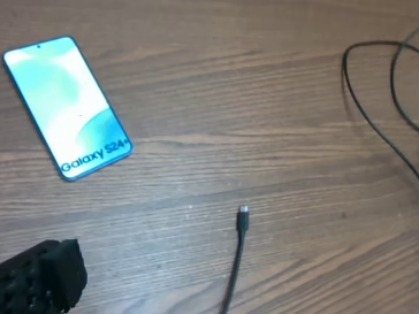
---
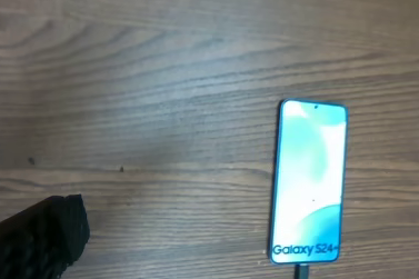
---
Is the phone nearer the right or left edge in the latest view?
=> right
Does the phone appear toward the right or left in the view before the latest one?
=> left
